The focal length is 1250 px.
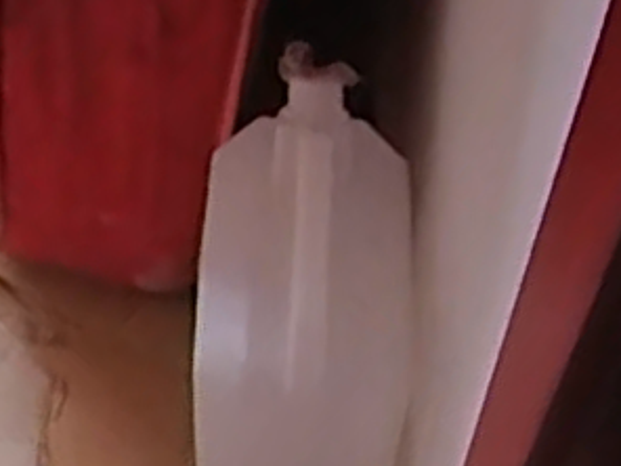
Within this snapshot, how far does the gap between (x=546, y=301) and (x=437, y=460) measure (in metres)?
0.295

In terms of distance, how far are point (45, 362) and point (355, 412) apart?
0.336 m

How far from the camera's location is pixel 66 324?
1178 millimetres

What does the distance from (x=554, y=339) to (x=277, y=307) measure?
30.0cm

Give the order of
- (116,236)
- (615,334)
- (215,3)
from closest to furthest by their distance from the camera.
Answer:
1. (615,334)
2. (215,3)
3. (116,236)

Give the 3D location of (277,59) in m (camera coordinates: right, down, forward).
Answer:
(-0.023, -0.124, 0.907)

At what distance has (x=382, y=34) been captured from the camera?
44.79 inches

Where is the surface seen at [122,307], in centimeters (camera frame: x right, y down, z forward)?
(-17.4, 6.9, 116.8)

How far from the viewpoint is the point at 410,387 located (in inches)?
37.77

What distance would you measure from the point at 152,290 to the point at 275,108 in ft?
0.966

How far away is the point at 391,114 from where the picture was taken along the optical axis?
46.76 inches

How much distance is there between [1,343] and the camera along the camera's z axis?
3.788ft

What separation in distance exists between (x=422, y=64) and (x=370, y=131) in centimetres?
18.5

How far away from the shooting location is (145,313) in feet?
3.790

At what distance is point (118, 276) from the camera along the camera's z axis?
1.148 m

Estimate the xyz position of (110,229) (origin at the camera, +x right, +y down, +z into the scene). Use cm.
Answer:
(-17.2, -0.2, 108.1)

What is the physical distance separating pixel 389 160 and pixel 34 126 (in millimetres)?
277

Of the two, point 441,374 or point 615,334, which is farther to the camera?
point 441,374

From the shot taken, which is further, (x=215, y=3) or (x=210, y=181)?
(x=210, y=181)

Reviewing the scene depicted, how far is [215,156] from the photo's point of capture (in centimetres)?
98.6

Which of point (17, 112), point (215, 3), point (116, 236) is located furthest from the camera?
point (116, 236)

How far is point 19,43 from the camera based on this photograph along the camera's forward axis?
0.931 m

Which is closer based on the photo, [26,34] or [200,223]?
[26,34]
